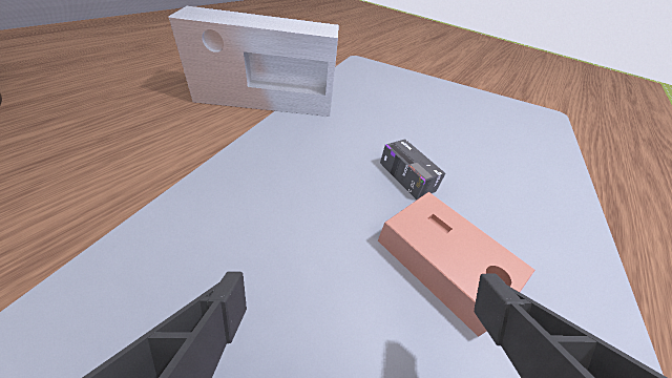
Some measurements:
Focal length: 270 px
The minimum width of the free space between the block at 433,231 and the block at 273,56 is 15 centimetres.
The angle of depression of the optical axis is 45 degrees.
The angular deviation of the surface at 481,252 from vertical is 90 degrees.
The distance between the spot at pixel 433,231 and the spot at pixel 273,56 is 23 centimetres.
